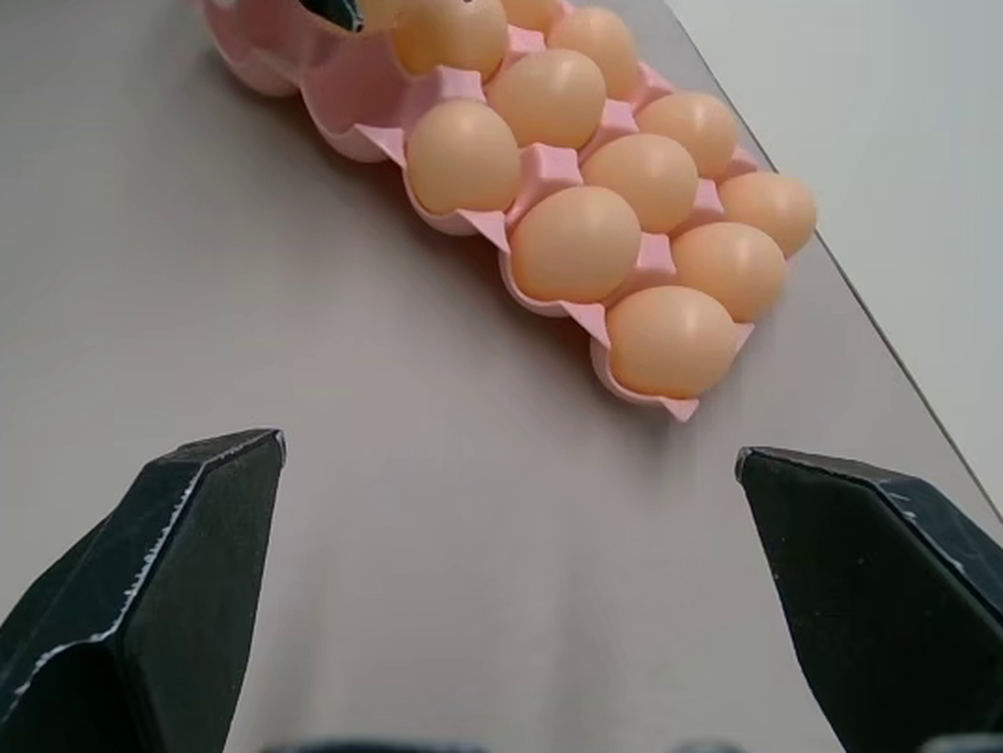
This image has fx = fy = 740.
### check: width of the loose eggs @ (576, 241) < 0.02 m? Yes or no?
no

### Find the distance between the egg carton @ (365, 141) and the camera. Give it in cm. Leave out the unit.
24.5

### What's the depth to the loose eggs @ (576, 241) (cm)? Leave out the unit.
23.9

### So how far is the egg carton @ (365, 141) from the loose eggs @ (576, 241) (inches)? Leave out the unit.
3.1

